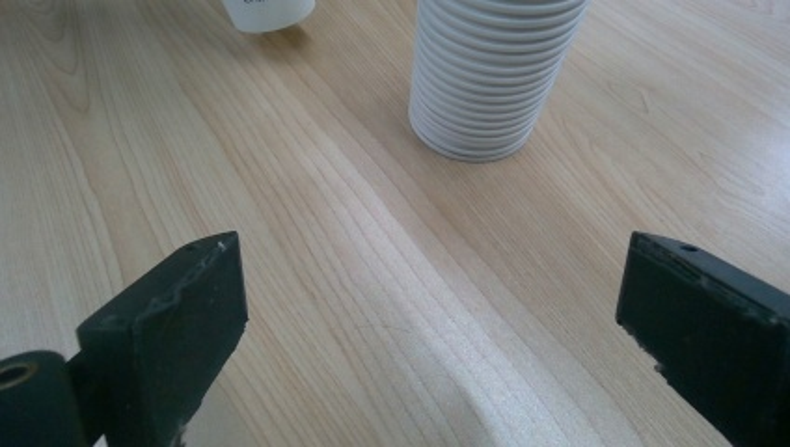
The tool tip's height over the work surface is 7.3 cm.
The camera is 17.2 cm above the work surface.
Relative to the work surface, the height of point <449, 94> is 4.1 cm.
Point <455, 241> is 0.0 cm above the work surface.
